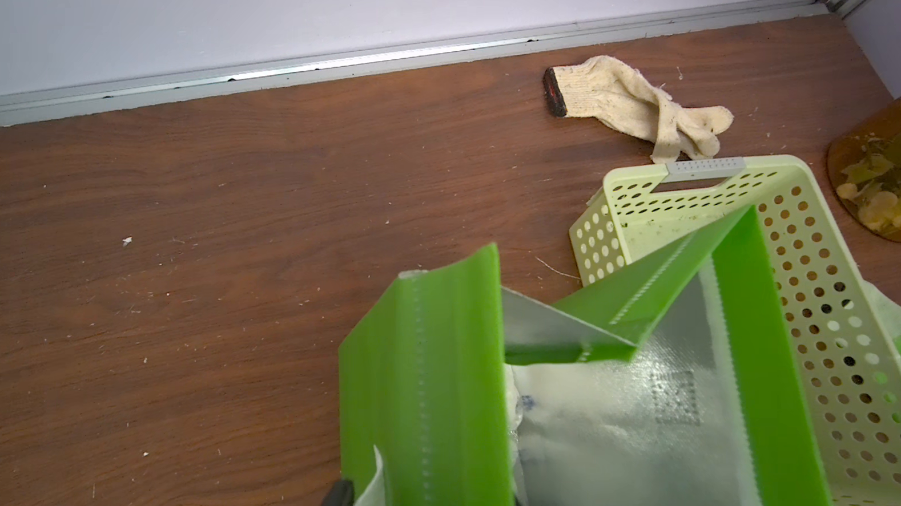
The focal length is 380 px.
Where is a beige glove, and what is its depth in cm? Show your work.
Pixel: (600, 89)
Edges: (547, 70), (719, 148)
Span in the image = sqrt((719 - 547)**2 + (148 - 70)**2) = 189 px
True span ~ 21.1 cm
Distance = focal length * true span / span in the image = 380 * 21.1 / 189 = 42.4 cm
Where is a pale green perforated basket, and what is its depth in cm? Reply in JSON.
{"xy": [642, 207], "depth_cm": 38.5}
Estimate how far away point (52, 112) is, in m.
0.384
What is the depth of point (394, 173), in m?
0.406
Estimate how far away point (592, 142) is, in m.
0.444
